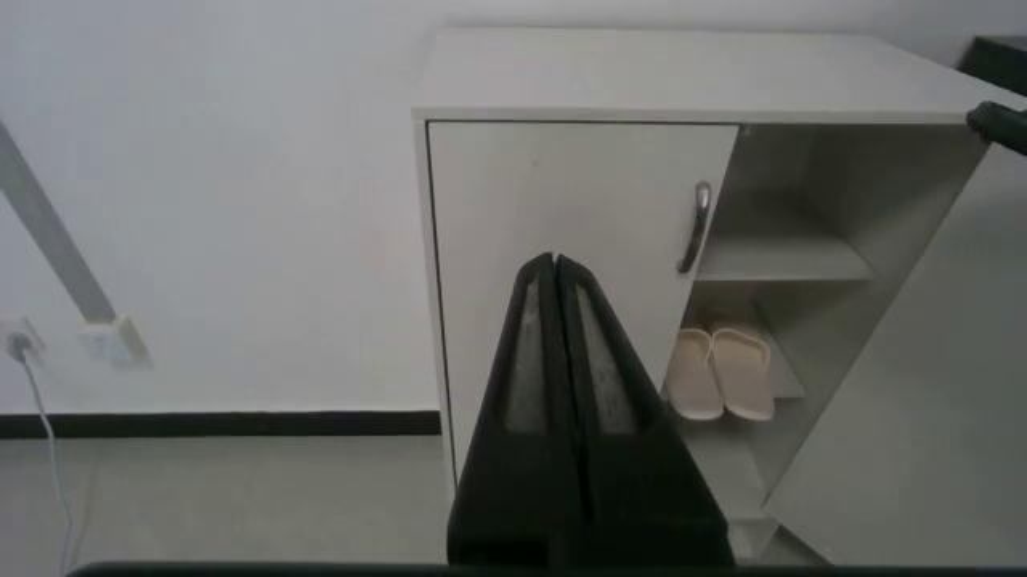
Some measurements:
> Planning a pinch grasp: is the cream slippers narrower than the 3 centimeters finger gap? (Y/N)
N
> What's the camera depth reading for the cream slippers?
The camera's distance to the cream slippers comes out to 67.9 centimeters.
